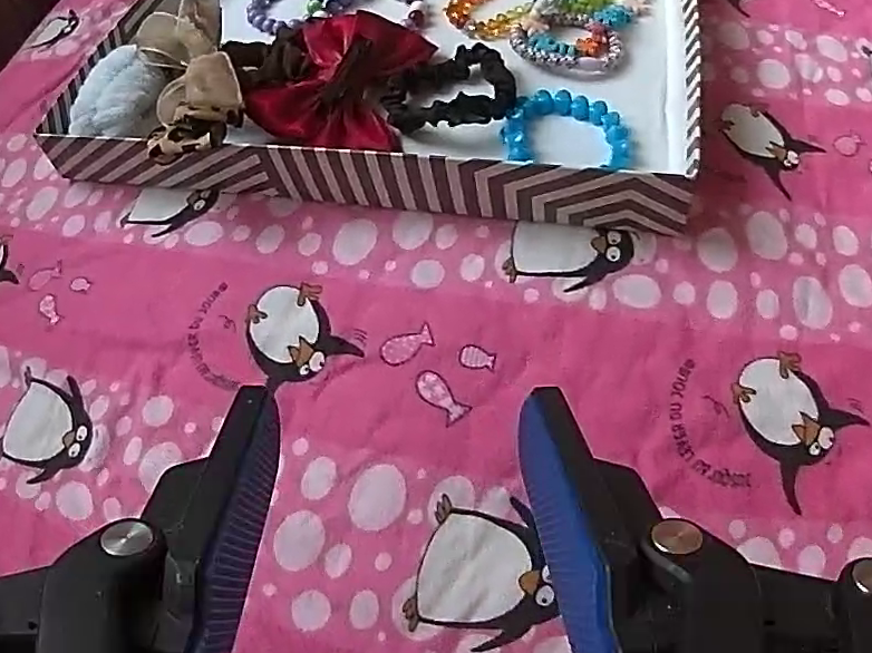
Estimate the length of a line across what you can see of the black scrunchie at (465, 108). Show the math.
True size ≈ 6.5 cm
Edge pixels: (379, 103), (513, 76)
Size in the image = sqrt((513 - 379)^2 + (103 - 76)^2) = 137 px
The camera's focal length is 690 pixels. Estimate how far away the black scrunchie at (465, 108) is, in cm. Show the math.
Distance = focal length * true size / size in the image = 690 * 6.5 / 137 = 32.7 cm
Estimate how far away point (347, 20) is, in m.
0.351
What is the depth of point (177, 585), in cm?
7.1
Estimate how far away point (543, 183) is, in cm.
25.6
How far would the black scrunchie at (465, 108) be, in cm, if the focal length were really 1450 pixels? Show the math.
Distance = focal length * true size / size in the image = 1450 * 6.5 / 137 = 68.8 cm
